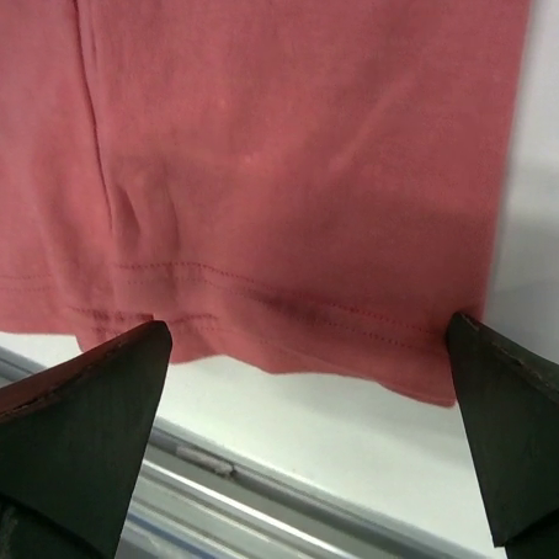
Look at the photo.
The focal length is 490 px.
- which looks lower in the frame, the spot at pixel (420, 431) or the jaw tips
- The spot at pixel (420, 431) is lower in the frame.
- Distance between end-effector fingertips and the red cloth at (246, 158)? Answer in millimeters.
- 56 mm, roughly.
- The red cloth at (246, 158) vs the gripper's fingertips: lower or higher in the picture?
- In the picture, the red cloth at (246, 158) appears higher than the gripper's fingertips.
